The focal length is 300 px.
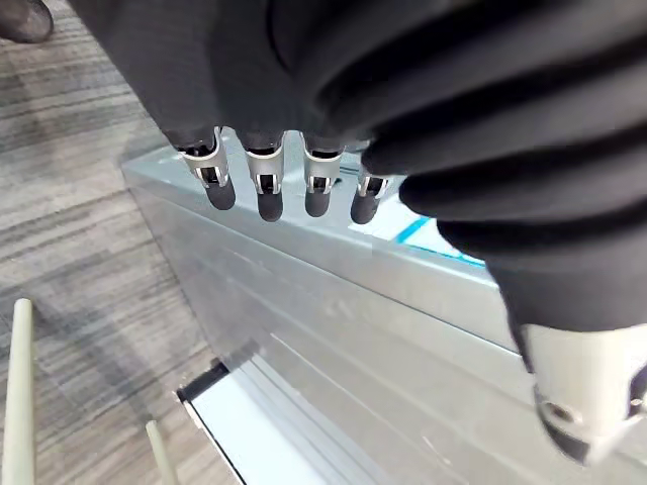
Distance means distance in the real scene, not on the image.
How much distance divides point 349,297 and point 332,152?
0.105 m

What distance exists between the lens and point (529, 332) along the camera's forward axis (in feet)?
0.213

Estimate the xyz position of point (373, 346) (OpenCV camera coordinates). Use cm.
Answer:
(2.5, 5.8, 18.9)

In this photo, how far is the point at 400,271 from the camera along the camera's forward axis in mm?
139

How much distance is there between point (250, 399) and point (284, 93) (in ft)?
2.421

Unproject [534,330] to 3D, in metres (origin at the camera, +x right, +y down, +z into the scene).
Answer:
(0.042, 0.016, 0.064)

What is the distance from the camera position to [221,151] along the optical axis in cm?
12.4

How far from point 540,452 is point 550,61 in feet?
0.513

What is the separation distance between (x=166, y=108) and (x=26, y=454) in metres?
0.403

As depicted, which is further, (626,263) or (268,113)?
(268,113)

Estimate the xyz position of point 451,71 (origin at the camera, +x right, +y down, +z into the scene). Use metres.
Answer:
(0.017, -0.026, 0.043)

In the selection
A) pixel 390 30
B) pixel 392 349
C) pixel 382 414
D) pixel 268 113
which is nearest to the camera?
pixel 390 30

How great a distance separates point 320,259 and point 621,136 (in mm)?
157

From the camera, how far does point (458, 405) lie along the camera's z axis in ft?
0.510

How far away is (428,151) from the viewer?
52 mm

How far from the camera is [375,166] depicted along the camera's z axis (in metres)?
0.066

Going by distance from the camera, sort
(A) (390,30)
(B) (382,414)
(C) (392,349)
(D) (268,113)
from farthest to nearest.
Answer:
(B) (382,414) → (C) (392,349) → (D) (268,113) → (A) (390,30)

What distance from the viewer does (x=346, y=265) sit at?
0.554 ft

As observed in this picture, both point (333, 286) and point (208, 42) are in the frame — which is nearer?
point (208, 42)

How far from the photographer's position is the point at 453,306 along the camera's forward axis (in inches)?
4.97

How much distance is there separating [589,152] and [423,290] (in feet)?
0.314

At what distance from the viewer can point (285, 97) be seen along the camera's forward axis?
6.5 cm
